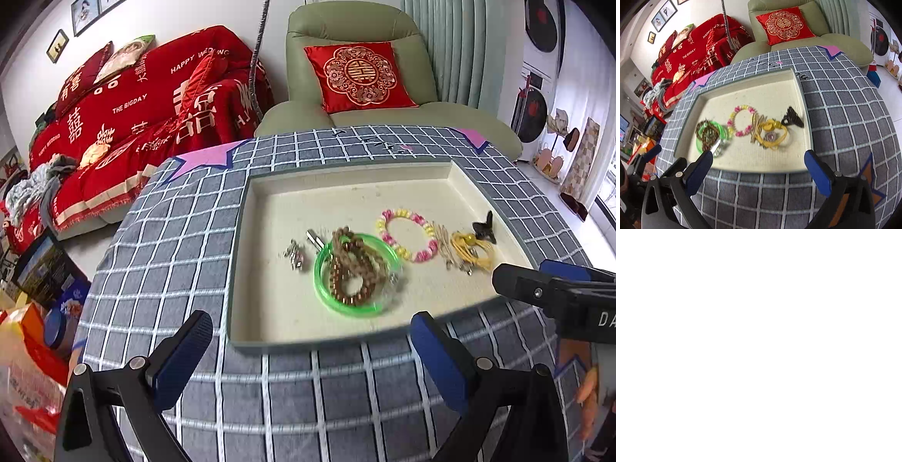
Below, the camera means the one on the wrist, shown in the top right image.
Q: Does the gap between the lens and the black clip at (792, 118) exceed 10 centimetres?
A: yes
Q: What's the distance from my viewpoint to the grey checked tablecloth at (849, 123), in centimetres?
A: approximately 14.1 centimetres
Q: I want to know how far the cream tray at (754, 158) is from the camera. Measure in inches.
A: approximately 6.7 inches
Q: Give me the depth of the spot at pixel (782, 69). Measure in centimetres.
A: approximately 22.4 centimetres
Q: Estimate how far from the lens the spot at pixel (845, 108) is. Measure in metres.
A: approximately 0.158 metres
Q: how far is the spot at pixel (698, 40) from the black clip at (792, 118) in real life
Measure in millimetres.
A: approximately 1690 millimetres
